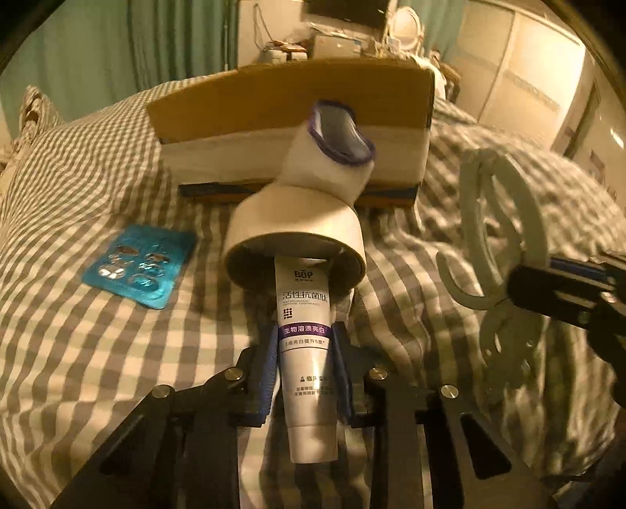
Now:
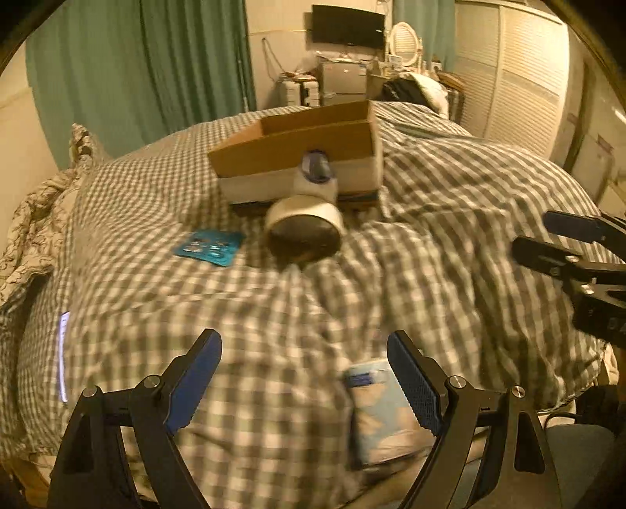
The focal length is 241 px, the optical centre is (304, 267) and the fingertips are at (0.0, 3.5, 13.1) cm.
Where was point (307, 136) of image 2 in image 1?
[321, 74]
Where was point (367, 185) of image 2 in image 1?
[408, 174]
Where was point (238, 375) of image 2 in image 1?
out of view
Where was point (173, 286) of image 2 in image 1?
[68, 373]
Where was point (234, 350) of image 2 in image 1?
out of view
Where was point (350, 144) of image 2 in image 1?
[394, 100]
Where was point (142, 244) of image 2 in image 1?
[43, 260]
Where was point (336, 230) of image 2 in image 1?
[358, 260]
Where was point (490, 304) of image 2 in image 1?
[557, 394]
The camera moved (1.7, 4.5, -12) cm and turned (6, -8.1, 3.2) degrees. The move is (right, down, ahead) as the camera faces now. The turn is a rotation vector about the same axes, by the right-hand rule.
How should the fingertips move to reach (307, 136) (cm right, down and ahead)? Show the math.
Same point in image 1: (321, 74)
Lens distortion: noticeable, but triangulation still works here
Without the rotation = (321, 74) rotated by (-6, 8.1, -3.2) degrees = (344, 108)
Disparity in x = 344 − 307 = 37 px
Pixels from centre = 344 − 304 = 40 px
Depth = (focal length × move right − pixels from centre × move ahead) / disparity = (241 × 1.7 − 40 × (-12)) / 37 = (409.7 − (-480)) / 37 = 889.7 / 37 = 24.0 cm
Right of the camera ≈ 0.4 cm
Down from the camera ≈ -14.6 cm
Offset = (right, down, depth) − fingertips = (0.4, -14.6, 24.0) − (0.0, 3.5, 13.1) = (0.4, -18.1, 10.9) cm
Would the fingertips close on that exact spot? no
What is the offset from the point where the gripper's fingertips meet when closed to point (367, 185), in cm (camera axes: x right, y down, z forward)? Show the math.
Same point in image 1: (408, 174)
Lens distortion: noticeable, but triangulation still works here
Without the rotation = (408, 174) rotated by (-6, 8.1, -3.2) degrees = (441, 190)
Disparity in x = 441 − 367 = 74 px
Pixels from centre = 441 − 304 = 137 px
Depth = (focal length × move right − pixels from centre × move ahead) / disparity = (241 × 1.7 − 137 × (-12)) / 74 = (409.7 − (-1644)) / 74 = 2053.7 / 74 = 27.8 cm
Right of the camera ≈ 7.8 cm
Down from the camera ≈ -10.2 cm
Offset = (right, down, depth) − fingertips = (7.8, -10.2, 27.8) − (0.0, 3.5, 13.1) = (7.8, -13.7, 14.7) cm
Would the fingertips close on that exact spot? no
